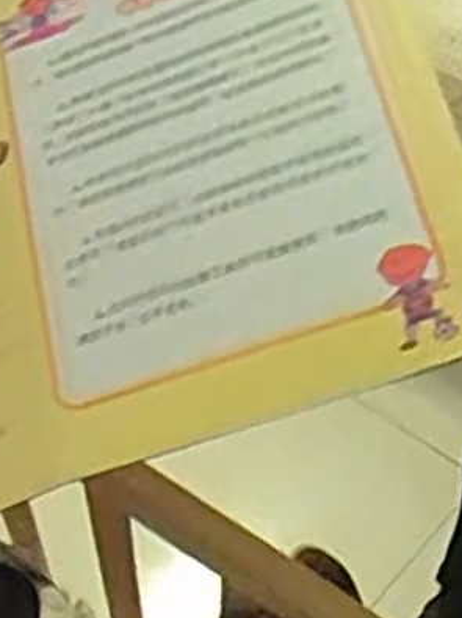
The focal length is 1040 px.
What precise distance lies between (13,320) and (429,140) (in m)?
0.183

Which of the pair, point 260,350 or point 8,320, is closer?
point 260,350

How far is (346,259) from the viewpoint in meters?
0.412

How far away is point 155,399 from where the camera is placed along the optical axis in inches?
15.87

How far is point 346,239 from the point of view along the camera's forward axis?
41.7cm

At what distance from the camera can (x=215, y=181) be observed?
17.52 inches

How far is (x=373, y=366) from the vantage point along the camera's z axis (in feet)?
1.277

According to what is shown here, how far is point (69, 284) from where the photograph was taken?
0.441m

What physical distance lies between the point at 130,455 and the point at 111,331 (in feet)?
0.180

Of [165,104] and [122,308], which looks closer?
[122,308]

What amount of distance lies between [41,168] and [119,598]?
0.988 ft

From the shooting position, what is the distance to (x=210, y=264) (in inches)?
16.79

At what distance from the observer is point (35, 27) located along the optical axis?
1.702 feet

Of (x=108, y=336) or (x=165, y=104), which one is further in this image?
(x=165, y=104)

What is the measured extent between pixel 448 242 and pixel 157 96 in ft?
0.495

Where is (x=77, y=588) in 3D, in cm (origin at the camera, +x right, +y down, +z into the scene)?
(-11.0, 20.0, 72.3)

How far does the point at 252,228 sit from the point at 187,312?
4.3 centimetres

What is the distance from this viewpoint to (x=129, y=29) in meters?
0.502

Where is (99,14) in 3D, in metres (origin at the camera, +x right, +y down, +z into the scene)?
(-0.063, -0.135, 0.511)

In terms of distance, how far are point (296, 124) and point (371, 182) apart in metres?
0.045

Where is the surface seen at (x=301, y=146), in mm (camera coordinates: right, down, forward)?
(28, -64, 443)
